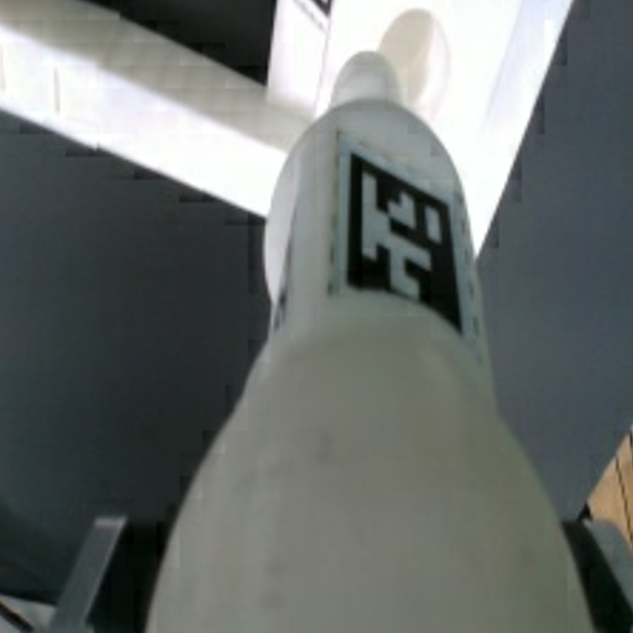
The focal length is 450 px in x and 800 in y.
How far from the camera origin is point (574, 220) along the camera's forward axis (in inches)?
9.56

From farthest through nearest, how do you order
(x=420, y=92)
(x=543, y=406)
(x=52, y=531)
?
(x=52, y=531) → (x=543, y=406) → (x=420, y=92)

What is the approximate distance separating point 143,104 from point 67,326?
123mm

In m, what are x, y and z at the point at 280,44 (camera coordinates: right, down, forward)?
(-0.015, -0.066, 0.195)

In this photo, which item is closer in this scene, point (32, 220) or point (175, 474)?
point (32, 220)

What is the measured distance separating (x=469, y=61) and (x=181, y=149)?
115 mm

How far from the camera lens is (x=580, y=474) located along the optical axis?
1.062 ft

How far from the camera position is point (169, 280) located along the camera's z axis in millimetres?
253

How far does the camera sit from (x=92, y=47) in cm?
18.1

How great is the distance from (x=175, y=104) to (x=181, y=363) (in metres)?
0.116

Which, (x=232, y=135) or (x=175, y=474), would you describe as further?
(x=175, y=474)

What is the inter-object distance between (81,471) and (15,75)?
18.2 cm

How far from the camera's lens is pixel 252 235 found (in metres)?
0.242

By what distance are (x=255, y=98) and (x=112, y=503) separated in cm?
21.3

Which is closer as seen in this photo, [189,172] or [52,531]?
[189,172]

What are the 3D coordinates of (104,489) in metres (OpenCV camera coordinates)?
(-0.149, 0.068, 0.318)

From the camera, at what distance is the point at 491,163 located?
0.639 ft

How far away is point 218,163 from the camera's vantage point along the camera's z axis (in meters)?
0.192

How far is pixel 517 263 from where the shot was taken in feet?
0.829

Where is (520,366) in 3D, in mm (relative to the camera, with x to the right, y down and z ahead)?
(128, 18, 282)

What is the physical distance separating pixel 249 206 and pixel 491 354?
0.539 feet

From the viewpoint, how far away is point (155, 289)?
255mm

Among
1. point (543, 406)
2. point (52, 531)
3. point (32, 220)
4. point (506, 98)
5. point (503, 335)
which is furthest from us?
point (52, 531)
